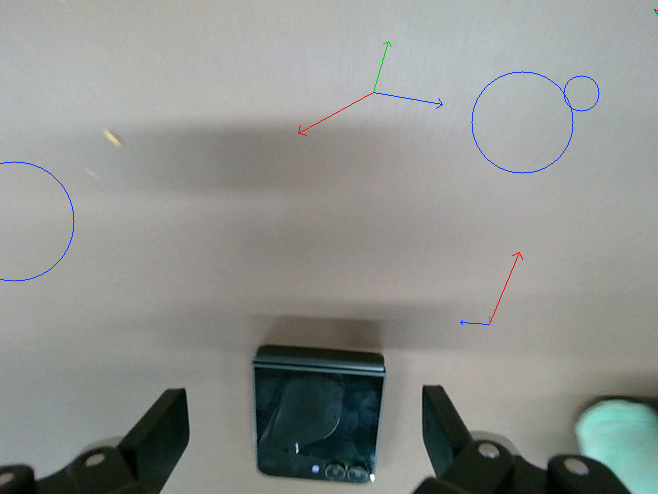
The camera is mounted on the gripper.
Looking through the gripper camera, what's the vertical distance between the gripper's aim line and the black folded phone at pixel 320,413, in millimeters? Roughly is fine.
37 mm down
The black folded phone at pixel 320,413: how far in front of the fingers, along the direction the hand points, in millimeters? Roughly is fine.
50 mm
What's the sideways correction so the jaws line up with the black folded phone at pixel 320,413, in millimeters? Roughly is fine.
5 mm to the right
